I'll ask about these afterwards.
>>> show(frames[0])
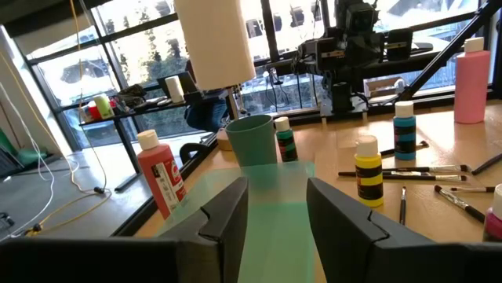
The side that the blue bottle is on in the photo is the right.
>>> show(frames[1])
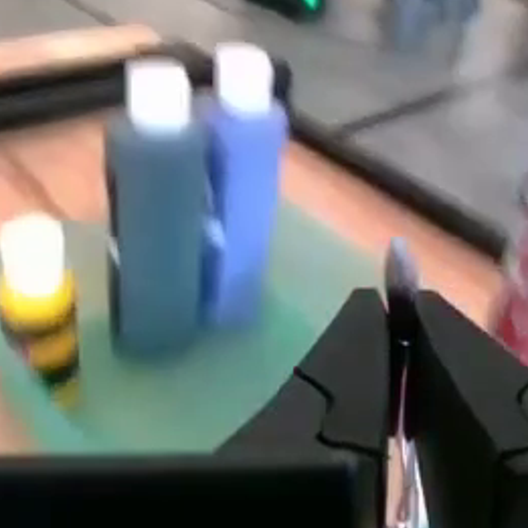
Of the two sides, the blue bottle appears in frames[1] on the left.
